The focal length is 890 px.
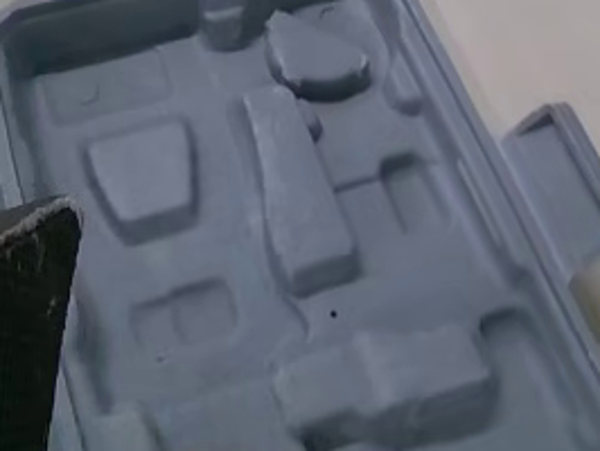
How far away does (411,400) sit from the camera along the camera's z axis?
0.20 meters

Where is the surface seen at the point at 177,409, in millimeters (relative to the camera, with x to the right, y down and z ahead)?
(-28, 41, 203)

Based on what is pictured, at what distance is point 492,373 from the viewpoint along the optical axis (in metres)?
0.21

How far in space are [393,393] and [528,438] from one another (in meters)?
0.03

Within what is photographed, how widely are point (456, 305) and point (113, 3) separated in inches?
4.83

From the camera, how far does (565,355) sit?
20.8 centimetres

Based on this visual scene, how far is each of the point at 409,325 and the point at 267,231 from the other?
0.138 feet

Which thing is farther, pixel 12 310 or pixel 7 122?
pixel 7 122

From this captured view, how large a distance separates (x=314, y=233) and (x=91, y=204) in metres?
0.06

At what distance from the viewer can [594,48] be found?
0.878 feet

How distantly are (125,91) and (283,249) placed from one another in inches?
2.56

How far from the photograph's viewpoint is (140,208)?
0.738 ft

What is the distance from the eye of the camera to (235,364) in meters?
0.21

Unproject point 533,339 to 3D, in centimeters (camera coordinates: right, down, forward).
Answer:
(5.6, 2.7, 21.4)

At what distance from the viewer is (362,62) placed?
0.805 ft

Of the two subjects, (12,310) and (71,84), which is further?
(71,84)

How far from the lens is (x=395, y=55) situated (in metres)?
0.25

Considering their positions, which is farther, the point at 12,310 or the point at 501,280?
the point at 501,280

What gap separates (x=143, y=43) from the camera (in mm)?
249

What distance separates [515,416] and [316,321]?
51mm

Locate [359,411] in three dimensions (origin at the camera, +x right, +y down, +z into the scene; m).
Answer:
(0.014, 0.042, 0.203)
